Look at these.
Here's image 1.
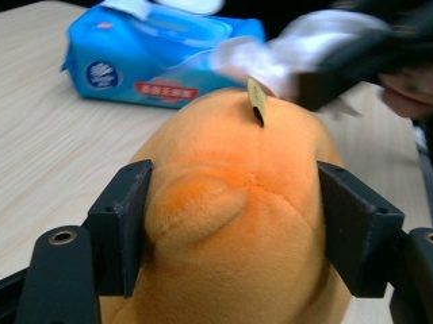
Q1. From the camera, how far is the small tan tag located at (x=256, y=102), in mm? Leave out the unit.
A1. 93

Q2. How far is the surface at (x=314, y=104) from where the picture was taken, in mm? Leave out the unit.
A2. 132

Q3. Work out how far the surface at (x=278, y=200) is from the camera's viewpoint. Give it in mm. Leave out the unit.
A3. 79

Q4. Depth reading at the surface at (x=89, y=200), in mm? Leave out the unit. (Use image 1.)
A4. 208

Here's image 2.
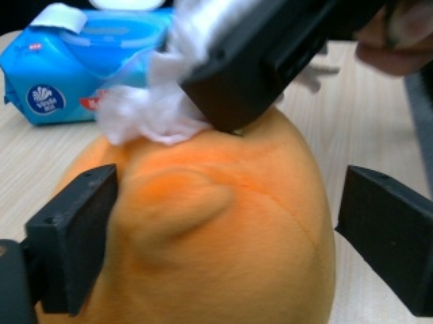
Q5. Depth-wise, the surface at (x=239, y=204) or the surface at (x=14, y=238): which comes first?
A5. surface at (x=239, y=204)

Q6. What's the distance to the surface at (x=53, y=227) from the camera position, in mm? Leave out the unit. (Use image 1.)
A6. 189

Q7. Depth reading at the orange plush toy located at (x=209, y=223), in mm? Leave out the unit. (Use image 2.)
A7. 74

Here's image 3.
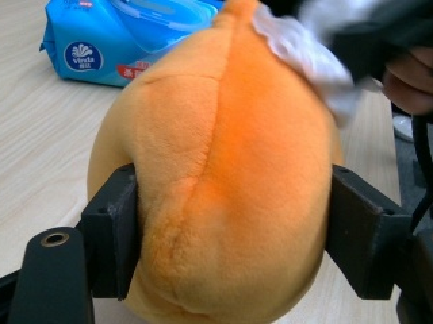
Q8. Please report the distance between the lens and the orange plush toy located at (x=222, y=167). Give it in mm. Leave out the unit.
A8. 75

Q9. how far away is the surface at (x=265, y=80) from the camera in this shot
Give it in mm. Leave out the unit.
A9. 80

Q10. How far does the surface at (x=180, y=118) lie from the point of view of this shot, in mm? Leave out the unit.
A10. 78

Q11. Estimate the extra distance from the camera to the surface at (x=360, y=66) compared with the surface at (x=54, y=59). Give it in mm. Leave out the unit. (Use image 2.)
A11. 77

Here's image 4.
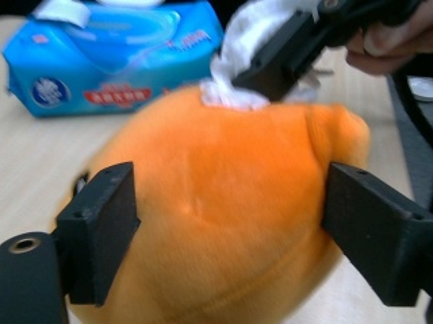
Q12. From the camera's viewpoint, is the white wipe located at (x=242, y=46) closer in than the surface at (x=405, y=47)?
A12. yes

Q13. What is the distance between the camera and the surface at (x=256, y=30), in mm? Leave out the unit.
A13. 114

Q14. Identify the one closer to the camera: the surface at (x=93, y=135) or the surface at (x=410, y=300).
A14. surface at (x=410, y=300)

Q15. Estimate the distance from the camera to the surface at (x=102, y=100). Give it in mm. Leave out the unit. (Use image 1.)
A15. 300

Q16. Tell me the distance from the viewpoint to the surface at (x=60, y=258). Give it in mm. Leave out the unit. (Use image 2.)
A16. 59

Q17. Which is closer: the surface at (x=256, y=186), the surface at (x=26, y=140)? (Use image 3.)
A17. surface at (x=256, y=186)

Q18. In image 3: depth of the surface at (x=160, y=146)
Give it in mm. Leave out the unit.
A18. 78

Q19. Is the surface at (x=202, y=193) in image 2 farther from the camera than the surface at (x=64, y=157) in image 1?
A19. no

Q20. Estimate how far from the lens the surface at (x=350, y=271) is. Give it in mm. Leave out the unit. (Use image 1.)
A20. 76

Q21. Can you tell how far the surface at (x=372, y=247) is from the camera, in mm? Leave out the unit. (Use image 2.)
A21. 83

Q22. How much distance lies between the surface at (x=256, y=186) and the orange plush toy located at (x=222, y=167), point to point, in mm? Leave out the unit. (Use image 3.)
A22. 10

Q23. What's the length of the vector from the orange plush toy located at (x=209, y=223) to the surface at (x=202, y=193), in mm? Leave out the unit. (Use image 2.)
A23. 8

